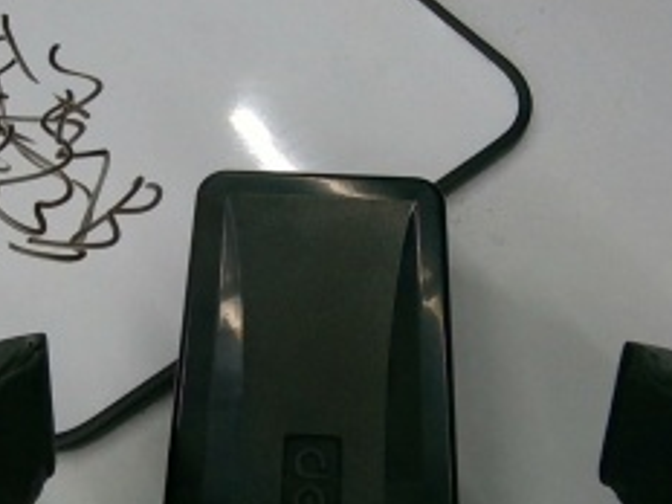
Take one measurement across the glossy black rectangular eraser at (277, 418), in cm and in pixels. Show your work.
Real span: about 4.7 cm
Endpoints: (175, 418), (450, 418)
Apparent span = 450 - 175 = 275 px
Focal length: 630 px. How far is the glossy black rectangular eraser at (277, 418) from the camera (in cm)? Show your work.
Distance = focal length * real span / apparent span = 630 * 4.7 / 275 = 10.8 cm
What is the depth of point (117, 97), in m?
0.171
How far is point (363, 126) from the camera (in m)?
0.163
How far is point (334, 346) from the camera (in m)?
0.112
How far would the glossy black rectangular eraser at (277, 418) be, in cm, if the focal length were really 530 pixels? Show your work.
Distance = focal length * real span / apparent span = 530 * 4.7 / 275 = 9.1 cm
